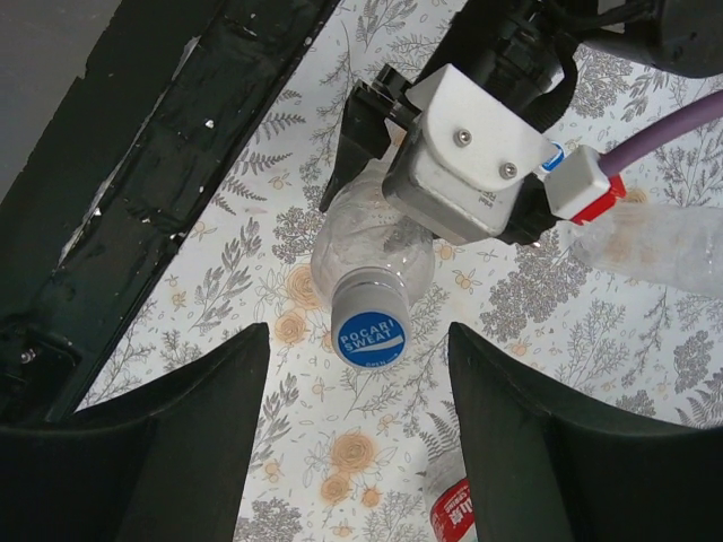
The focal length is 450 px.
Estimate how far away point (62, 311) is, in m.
0.358
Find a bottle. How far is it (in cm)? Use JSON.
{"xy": [373, 259], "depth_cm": 18.6}
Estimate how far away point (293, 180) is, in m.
0.371
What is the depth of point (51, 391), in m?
0.364
